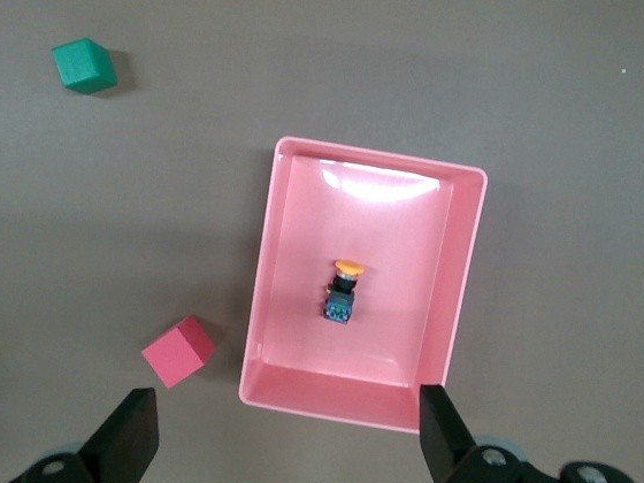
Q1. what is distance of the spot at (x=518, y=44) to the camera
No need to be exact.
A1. The spot at (x=518, y=44) sits about 0.56m away.

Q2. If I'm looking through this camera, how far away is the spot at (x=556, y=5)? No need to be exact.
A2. That's 0.56m.

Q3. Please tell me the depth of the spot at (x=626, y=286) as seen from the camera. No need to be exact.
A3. About 0.60m.

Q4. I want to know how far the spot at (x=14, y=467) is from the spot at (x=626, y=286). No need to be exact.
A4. Estimated: 0.92m.

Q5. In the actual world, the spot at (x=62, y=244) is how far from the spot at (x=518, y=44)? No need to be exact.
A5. The distance is about 0.67m.

